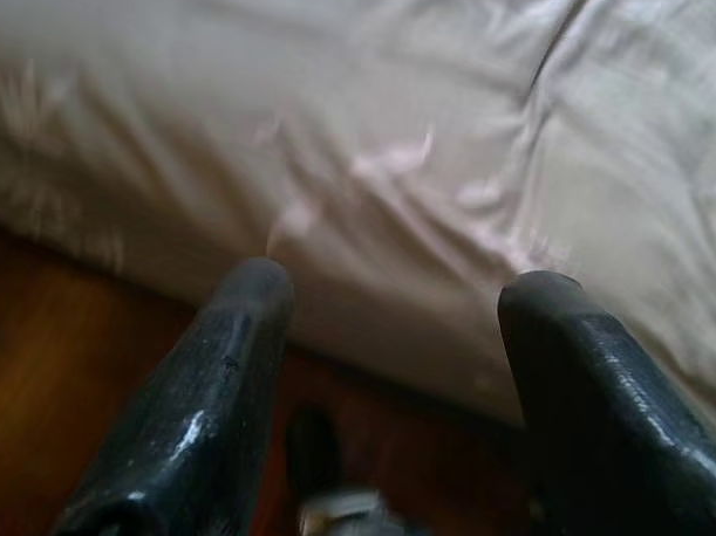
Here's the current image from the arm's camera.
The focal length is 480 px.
Operator: At what distance from the camera does point [455, 253] appear in inches?
Robot: 12.1 in
Operator: What distance is point [116, 2] from the camera at in inches?
Robot: 12.8 in
Operator: From the camera's point of view, is point [669, 52] or point [36, 70] farther away?
Robot: point [669, 52]
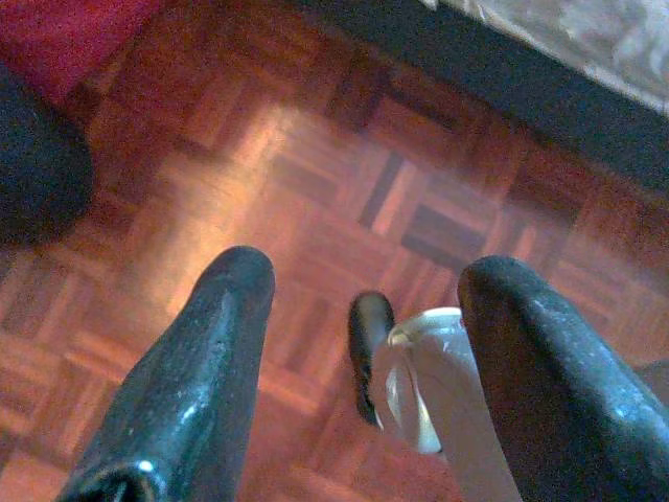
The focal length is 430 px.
Operator: At what distance from the camera does point [282, 381] appear in inches?
Robot: 24.9 in
Operator: What distance is point [650, 316] from the camera at in inches?
Robot: 27.1 in
